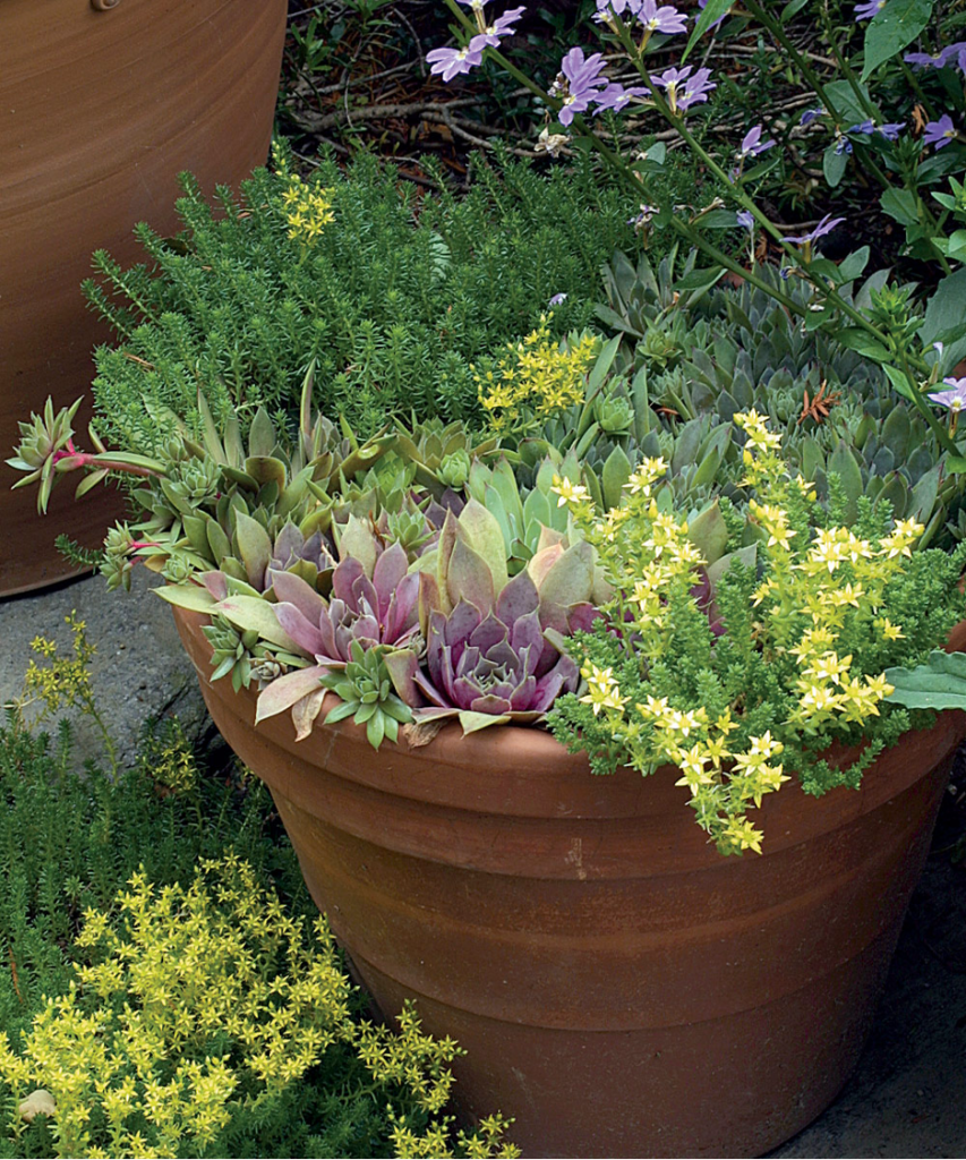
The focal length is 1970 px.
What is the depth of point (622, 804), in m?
0.960
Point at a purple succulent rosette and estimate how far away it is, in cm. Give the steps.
Position in the image: (494, 628)
Edge pixels: (438, 721), (562, 539)
Size in the image = √((562 - 438)² + (721 - 539)²) = 220 px
Real size ≈ 11.0 cm
Depth = focal length × real size / size in the image = 1970 × 11.0 / 220 = 98.5 cm
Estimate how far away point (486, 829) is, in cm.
98.9
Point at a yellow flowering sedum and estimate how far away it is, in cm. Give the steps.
Position in the image: (757, 640)
Edge pixels: (680, 783), (805, 484)
Size in the image = √((805 - 680)² + (783 - 484)²) = 324 px
Real size ≈ 15.0 cm
Depth = focal length × real size / size in the image = 1970 × 15.0 / 324 = 91.2 cm
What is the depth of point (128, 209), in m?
1.348
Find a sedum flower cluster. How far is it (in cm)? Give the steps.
Position in the image: (535, 380)
Edge pixels: (486, 411), (597, 339)
Size in the image = √((597 - 486)² + (411 - 339)²) = 132 px
Real size ≈ 7.6 cm
Depth = focal length × real size / size in the image = 1970 × 7.6 / 132 = 113.4 cm
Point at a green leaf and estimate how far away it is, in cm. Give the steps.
Position in the image: (256, 620)
Edge pixels: (223, 599), (298, 647)
Size in the image = √((298 - 223)² + (647 - 599)²) = 89 px
Real size ≈ 4.6 cm
Depth = focal length × real size / size in the image = 1970 × 4.6 / 89 = 101.8 cm
